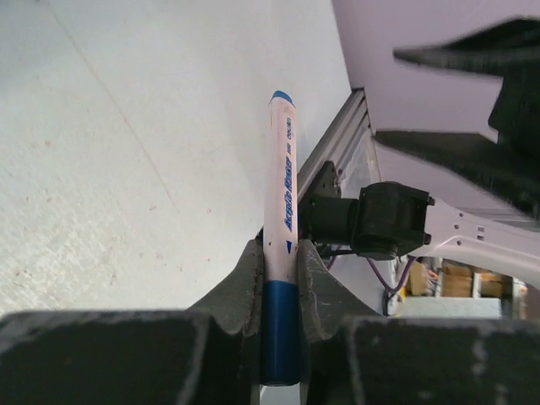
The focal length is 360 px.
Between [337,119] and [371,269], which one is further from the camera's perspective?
[371,269]

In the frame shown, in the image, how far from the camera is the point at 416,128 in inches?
26.75

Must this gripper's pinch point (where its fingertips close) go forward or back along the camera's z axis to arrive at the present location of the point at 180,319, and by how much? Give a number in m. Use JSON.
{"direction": "back", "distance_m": 0.113}

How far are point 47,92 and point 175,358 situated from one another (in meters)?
0.232

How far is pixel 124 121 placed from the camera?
10.19 inches

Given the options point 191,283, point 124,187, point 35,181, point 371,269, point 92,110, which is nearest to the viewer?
point 35,181

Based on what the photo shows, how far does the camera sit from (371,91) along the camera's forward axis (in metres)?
0.670

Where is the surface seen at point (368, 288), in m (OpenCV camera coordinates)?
(0.206, 0.181, 0.747)

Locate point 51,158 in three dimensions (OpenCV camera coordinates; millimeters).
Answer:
(-129, -26, 219)

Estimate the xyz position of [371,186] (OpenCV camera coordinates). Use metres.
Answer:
(0.120, -0.019, 0.423)

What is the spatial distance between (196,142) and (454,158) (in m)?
0.213

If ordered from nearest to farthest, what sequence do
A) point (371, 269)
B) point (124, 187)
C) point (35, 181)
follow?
point (35, 181) < point (124, 187) < point (371, 269)

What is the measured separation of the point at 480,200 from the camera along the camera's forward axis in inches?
27.54

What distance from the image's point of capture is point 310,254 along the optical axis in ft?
0.394

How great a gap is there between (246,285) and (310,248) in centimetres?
4.0

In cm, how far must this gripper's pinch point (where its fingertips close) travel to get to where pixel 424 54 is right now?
11.3

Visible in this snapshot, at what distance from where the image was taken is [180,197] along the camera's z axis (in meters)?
0.306

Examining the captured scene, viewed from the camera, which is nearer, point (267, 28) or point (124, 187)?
point (124, 187)

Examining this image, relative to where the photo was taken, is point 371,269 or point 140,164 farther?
point 371,269

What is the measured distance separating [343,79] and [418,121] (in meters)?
0.179

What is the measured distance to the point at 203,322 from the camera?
0.125 ft

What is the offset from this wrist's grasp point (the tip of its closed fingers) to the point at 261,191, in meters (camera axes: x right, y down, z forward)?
(-0.015, -0.030, 0.256)

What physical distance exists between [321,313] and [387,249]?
344mm

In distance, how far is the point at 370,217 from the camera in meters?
0.403

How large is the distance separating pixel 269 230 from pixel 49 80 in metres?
0.176

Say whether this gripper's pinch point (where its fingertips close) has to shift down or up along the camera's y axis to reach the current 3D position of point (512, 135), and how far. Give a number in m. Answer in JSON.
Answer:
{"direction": "up", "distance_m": 0.051}

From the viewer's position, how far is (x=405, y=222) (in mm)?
394
